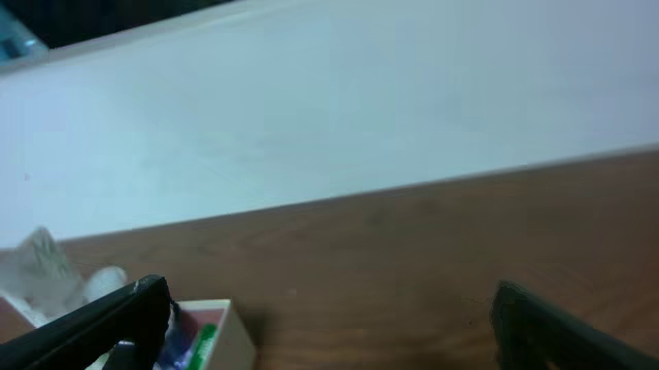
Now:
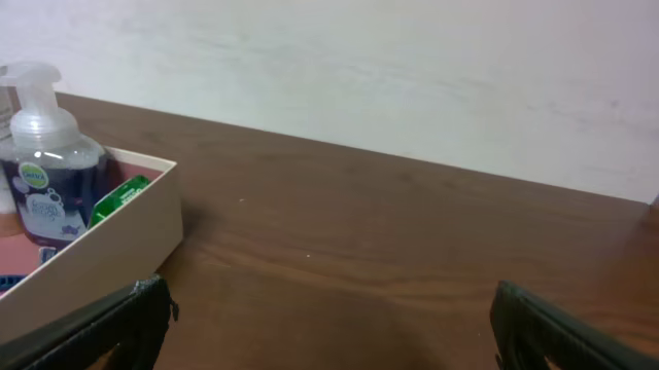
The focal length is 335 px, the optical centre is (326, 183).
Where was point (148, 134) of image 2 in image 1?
[195, 249]
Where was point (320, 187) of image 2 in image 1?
[354, 249]
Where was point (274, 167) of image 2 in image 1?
[308, 242]
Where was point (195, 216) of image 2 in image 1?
[259, 323]
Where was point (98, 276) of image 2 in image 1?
out of view
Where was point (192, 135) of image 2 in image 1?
[229, 235]
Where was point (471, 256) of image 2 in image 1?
[510, 276]
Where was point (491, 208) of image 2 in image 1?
[517, 210]
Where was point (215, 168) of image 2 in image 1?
[259, 264]
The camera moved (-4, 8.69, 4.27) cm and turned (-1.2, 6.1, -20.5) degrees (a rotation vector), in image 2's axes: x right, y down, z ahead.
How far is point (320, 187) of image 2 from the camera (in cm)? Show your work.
In image 1: (354, 249)
Lens distortion: small
Corrected for the turn = (354, 249) rotated by (1.2, -6.1, 20.5) degrees = (295, 241)
Parallax in y = 241 − 187 = 54 px
Pixels from centre = 241 − 183 = 58 px
Depth = (focal length × move down − pixels from centre × move ahead) / parallax = (335 × 8.69 − 58 × 4.27) / 54 = (2911.15 − 247.66) / 54 = 2663.49 / 54 = 49.3 cm
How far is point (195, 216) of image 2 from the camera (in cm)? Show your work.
In image 1: (259, 323)
Lens distortion: small
Corrected for the turn = (259, 323) rotated by (1.2, -6.1, 20.5) degrees = (177, 280)
Parallax in y = 280 − 216 = 64 px
Pixels from centre = 280 − 183 = 97 px
Depth = (focal length × move down − pixels from centre × move ahead) / parallax = (335 × 8.69 − 97 × 4.27) / 64 = (2911.15 − 414.19) / 64 = 2496.96 / 64 = 39.0 cm
